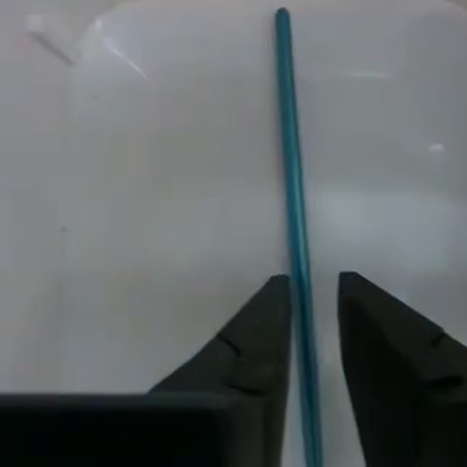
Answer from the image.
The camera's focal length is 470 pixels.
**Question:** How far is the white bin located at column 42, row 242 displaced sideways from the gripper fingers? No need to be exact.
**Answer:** About 3 in left, I think.

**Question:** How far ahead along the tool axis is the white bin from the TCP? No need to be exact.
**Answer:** About 1 in, forward only.

